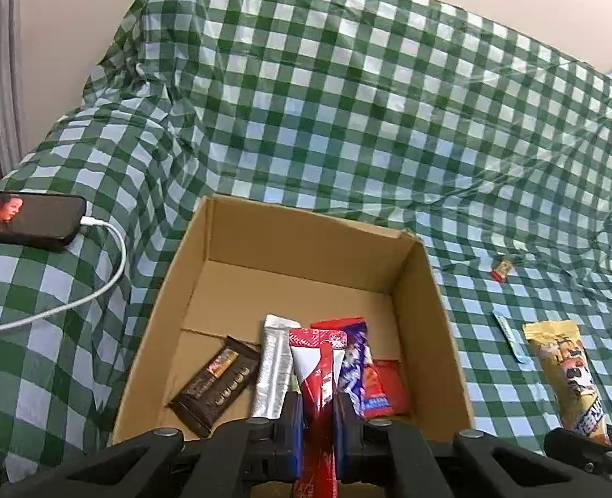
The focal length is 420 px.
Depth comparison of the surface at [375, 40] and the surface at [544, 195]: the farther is the surface at [544, 195].
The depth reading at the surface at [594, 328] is 64.7 cm.
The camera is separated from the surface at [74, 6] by 74.3 cm.
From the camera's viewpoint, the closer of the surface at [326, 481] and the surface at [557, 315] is the surface at [326, 481].
